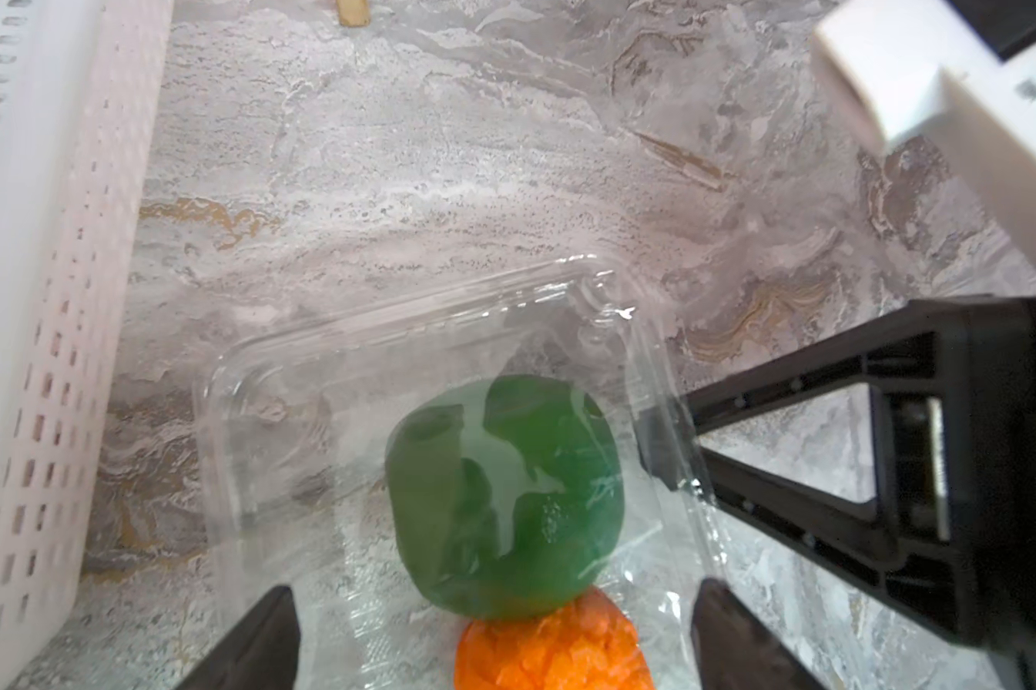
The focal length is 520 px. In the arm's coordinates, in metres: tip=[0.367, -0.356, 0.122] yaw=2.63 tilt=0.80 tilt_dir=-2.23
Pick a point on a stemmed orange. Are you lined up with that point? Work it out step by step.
Stemmed orange: at (558, 682)
Where the gripper would land, going straight down: (475, 574)
Gap right in the picture ≈ 0.022 m
Gap up in the picture ≈ -0.025 m
Picture right, in the arm's axes = (cos(yaw), sin(yaw)) = (cos(2.63), sin(2.63)) = (-0.872, 0.490)
Picture up, in the arm's axes = (-sin(yaw), cos(yaw)) = (-0.490, -0.872)
Move = gap right × picture right + gap up × picture up = 0.022 × (-0.872, 0.490) + (-0.025) × (-0.490, -0.872) = (-0.007, 0.033) m
Goal = tip + move = (0.367, -0.356) + (-0.007, 0.033) = (0.360, -0.323) m
Length of the move = √((-0.007)² + 0.033²) = 0.034 m
Lined up (within 0.02 m)? 0.034 ≥ 0.02, so no
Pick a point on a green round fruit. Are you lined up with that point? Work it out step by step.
Green round fruit: at (504, 498)
Where the gripper would land, going straight down: (475, 574)
Gap right in the picture ≈ 0.006 m
Gap up in the picture ≈ 0.017 m
Picture right, in the arm's axes = (cos(yaw), sin(yaw)) = (cos(2.63), sin(2.63)) = (-0.872, 0.490)
Picture up, in the arm's axes = (-sin(yaw), cos(yaw)) = (-0.490, -0.872)
Move = gap right × picture right + gap up × picture up = 0.006 × (-0.872, 0.490) + 0.017 × (-0.490, -0.872) = (-0.014, -0.012) m
Goal = tip + move = (0.367, -0.356) + (-0.014, -0.012) = (0.353, -0.368) m
Length of the move = √((-0.014)² + (-0.012)²) = 0.018 m
Lined up (within 0.02 m)? 0.018 < 0.02, so yes
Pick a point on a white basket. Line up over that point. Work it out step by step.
White basket: at (28, 339)
Where the gripper would land, going straight down: (475, 574)
Gap right in the picture ≈ -0.095 m
Gap up in the picture ≈ 0.046 m
Picture right, in the arm's axes = (cos(yaw), sin(yaw)) = (cos(2.63), sin(2.63)) = (-0.872, 0.490)
Picture up, in the arm's axes = (-sin(yaw), cos(yaw)) = (-0.490, -0.872)
Move = gap right × picture right + gap up × picture up = -0.095 × (-0.872, 0.490) + 0.046 × (-0.490, -0.872) = (0.060, -0.087) m
Goal = tip + move = (0.367, -0.356) + (0.060, -0.087) = (0.427, -0.443) m
Length of the move = √(0.060² + (-0.087)²) = 0.106 m
Lined up before the move (within 0.02 m)? 0.106 ≥ 0.02, so no
